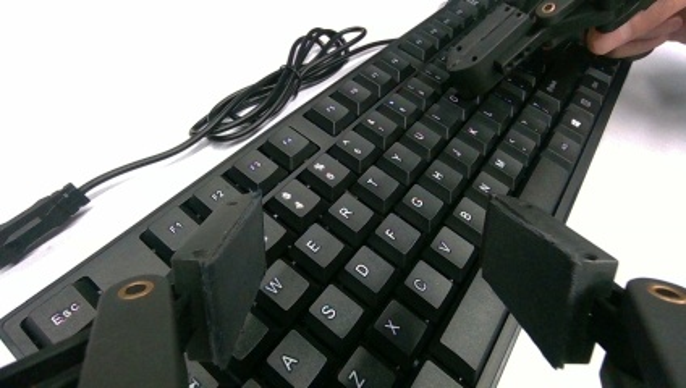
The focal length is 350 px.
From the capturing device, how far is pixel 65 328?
0.099 m

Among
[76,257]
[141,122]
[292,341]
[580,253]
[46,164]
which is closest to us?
[580,253]

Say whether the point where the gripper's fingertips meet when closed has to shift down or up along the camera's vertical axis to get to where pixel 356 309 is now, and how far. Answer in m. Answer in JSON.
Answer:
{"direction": "down", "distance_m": 0.030}

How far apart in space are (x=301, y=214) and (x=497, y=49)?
4.93 inches

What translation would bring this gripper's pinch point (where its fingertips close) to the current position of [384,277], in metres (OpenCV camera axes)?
(0.005, 0.022, 0.009)

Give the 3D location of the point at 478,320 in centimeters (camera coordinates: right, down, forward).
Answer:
(4.6, 4.3, 12.0)

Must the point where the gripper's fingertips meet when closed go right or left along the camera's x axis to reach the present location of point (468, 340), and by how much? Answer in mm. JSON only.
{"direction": "right", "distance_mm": 32}

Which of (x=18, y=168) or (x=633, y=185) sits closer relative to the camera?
(x=18, y=168)

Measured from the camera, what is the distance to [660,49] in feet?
0.959

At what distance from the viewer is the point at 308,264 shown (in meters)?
0.123

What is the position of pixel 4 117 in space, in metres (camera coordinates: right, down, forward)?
(-0.162, -0.037, 0.166)

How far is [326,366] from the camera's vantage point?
10.5 centimetres

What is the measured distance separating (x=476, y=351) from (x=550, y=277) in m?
0.054

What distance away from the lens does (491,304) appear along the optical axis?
0.406ft

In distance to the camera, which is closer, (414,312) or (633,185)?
(414,312)

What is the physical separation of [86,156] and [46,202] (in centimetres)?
3.6

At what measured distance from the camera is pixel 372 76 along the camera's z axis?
0.184 m

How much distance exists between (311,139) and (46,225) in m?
0.106

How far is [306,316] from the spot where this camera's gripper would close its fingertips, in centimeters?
3.8

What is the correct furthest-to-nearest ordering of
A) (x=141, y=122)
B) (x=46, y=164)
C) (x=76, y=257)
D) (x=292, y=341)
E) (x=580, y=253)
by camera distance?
(x=141, y=122) > (x=46, y=164) > (x=76, y=257) > (x=292, y=341) > (x=580, y=253)

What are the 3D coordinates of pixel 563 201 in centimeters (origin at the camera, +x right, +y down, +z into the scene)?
(10.2, 0.3, 16.1)

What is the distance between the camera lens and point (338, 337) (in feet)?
0.357

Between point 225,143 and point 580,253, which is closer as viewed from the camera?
point 580,253

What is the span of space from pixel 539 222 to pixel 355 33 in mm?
210

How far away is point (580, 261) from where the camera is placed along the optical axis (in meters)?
0.065

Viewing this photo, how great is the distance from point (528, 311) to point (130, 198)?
153mm

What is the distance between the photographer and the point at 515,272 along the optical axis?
0.083m
